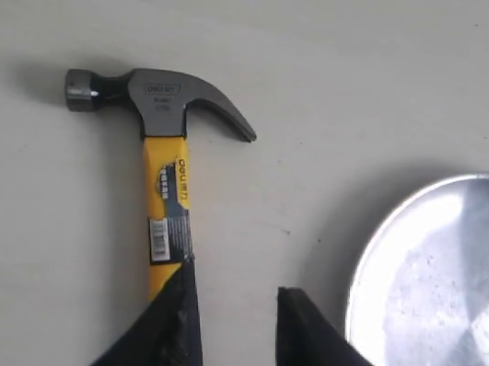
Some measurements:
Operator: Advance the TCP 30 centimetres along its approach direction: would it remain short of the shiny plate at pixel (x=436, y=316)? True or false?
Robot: false
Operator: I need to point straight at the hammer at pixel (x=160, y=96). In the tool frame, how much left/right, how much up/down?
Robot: left by 4.1 centimetres, up by 3.8 centimetres
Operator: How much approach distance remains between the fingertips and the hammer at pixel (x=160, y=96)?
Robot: ~15.6 centimetres
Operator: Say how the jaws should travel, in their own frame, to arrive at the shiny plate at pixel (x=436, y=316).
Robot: right by 13.9 centimetres, down by 11.3 centimetres, forward by 16.5 centimetres
